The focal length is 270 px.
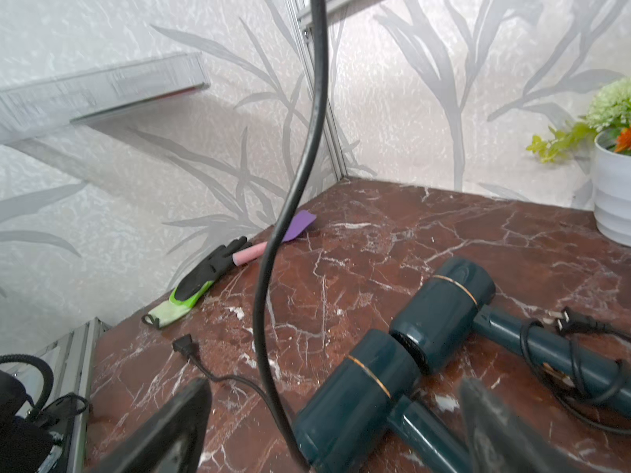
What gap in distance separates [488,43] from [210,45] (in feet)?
1.85

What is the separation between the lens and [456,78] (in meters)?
0.47

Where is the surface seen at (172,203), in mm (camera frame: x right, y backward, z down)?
(-334, -649, -73)

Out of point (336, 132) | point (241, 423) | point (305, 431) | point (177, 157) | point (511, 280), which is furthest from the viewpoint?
point (336, 132)

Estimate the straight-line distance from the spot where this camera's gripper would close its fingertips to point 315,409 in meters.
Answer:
0.16

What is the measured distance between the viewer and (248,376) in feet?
1.16

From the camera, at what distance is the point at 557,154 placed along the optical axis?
402mm

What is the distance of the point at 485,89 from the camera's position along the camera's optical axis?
44.8 cm

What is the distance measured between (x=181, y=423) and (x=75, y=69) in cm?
67.7

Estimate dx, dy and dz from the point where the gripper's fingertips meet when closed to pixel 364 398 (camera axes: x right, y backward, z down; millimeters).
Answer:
(36, -129, 78)

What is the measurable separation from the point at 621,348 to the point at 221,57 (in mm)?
808

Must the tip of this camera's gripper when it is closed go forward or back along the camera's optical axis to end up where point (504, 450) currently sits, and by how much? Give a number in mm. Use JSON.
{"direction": "back", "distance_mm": 27}

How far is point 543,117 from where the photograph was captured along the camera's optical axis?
0.40 metres

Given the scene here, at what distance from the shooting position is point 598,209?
0.33 meters

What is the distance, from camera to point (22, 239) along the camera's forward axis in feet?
1.74

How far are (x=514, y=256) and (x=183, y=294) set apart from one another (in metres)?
0.58

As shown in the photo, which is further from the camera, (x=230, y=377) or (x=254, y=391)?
(x=230, y=377)

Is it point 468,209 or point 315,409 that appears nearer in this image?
point 315,409

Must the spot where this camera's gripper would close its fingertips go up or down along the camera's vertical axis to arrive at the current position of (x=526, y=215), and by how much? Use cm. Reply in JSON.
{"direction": "up", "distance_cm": 8.3}

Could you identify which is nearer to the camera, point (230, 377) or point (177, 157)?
point (230, 377)

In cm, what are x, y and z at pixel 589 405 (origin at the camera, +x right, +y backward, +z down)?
(21.9, -19.7, 12.5)

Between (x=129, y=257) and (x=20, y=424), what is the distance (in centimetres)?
35.0

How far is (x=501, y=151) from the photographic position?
0.47 metres

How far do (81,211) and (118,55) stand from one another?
0.968 ft

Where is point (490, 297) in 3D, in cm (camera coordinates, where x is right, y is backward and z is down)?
(19.3, -28.1, 6.2)

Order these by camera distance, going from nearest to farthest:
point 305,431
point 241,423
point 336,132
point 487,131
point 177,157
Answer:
point 305,431, point 241,423, point 487,131, point 177,157, point 336,132

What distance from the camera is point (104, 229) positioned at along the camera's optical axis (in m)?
0.59
